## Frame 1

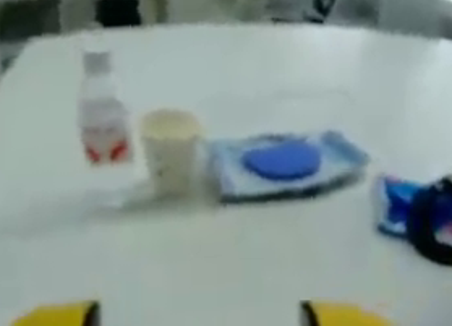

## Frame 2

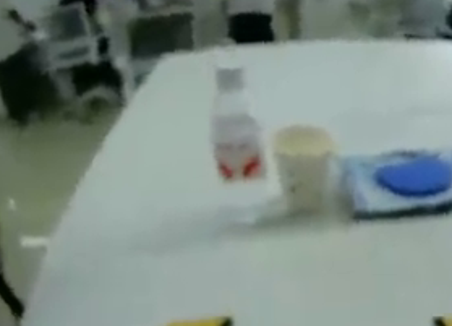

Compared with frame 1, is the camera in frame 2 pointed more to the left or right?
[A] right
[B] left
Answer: B
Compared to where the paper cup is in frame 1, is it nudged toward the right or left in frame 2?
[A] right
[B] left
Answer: A
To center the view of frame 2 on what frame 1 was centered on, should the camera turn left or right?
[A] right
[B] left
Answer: A
